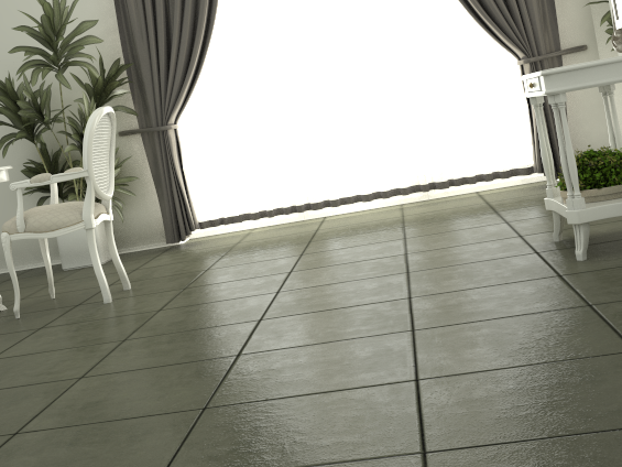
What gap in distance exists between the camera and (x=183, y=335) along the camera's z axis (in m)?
3.99

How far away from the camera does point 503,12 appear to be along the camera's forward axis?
7.04 m

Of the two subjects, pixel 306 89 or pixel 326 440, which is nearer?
pixel 326 440

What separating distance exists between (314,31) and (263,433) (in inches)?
207

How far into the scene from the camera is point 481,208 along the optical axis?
21.7ft

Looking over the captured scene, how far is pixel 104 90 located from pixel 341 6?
1.94m

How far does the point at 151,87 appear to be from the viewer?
7.37m

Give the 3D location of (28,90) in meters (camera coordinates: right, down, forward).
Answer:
(-2.05, -1.03, 6.85)

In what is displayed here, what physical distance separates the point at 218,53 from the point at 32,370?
422cm

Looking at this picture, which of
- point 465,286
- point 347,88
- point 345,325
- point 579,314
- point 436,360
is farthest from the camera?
point 347,88

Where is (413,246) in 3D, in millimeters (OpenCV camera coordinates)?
(556, 65, 5409)

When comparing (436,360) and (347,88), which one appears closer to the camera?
(436,360)

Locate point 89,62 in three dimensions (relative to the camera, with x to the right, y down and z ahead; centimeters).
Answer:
(-178, -138, 764)

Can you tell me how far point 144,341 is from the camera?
399 centimetres

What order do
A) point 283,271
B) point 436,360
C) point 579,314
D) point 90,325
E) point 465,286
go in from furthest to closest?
point 283,271, point 90,325, point 465,286, point 579,314, point 436,360

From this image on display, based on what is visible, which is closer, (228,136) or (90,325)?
(90,325)

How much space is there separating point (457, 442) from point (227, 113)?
5.58 metres

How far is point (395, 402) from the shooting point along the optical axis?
8.58 ft

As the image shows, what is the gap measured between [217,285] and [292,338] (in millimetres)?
1655

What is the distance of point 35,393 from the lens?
339cm

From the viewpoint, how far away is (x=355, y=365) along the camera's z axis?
3067 mm

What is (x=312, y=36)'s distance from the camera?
738 cm

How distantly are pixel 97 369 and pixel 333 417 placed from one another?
4.42 feet
